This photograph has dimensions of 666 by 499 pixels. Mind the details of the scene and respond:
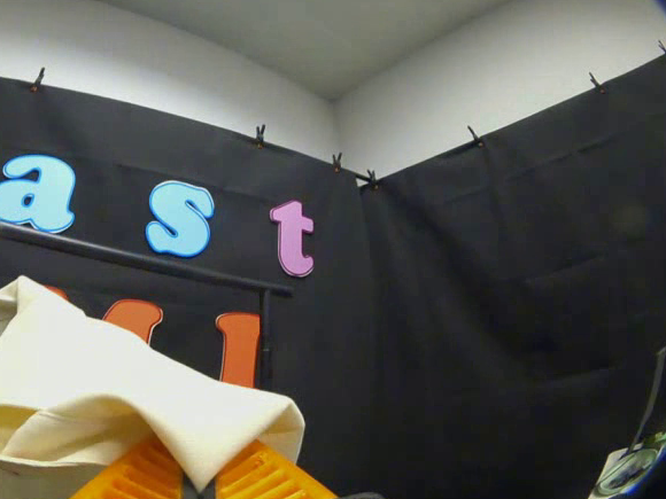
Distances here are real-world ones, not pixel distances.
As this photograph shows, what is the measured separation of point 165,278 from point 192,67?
222.6cm

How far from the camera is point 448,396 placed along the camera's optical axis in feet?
3.550

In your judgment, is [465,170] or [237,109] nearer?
[465,170]

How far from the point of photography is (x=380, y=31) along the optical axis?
8.400 feet

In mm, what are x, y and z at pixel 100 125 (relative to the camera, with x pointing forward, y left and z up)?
(861, 654, 429)

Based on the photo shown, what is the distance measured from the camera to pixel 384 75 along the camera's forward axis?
2828 millimetres

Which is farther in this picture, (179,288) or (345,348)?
(345,348)

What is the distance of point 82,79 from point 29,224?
63.82 inches

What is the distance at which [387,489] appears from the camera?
1018 mm

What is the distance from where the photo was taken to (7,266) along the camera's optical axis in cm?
55.7

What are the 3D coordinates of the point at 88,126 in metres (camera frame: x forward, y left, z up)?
(0.831, 0.675, 0.418)

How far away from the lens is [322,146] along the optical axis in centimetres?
285.8

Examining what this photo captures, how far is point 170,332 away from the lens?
78.3 centimetres

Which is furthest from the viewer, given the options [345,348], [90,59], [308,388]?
[90,59]

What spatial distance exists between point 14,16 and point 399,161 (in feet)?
9.185

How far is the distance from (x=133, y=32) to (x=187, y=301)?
2.418 m

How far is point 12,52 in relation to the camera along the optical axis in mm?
1197

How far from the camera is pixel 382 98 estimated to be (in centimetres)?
274.1

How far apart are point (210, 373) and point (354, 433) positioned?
0.597 meters

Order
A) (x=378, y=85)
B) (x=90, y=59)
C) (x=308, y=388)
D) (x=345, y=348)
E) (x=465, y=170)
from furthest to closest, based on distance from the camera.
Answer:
(x=378, y=85), (x=90, y=59), (x=465, y=170), (x=345, y=348), (x=308, y=388)

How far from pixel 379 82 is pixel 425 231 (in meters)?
2.092

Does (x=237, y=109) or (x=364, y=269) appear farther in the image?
(x=237, y=109)

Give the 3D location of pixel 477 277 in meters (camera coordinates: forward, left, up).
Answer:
(1.176, -0.500, -0.102)
